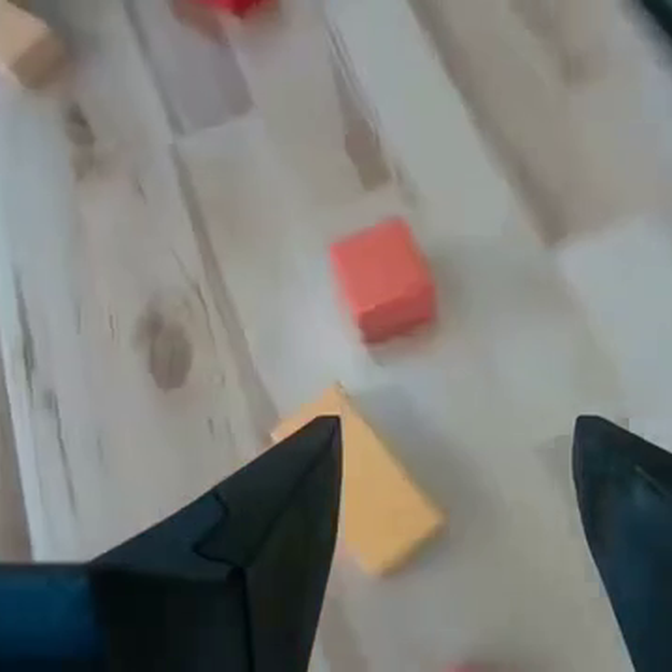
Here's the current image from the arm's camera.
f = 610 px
Test: the red cube width greater than 5.6 centimeters?
No

I'd like to know the distance between the yellow long block located at column 372, row 503 and the red cube located at column 381, row 280. Roughly is fine.
That's roughly 7 centimeters.

the depth at the yellow long block? Roughly is fine.
The yellow long block sits about 20 centimeters away.

Tell me the distance from the viewpoint to the red cube. Roughly is fine.
The depth is 21 centimeters.

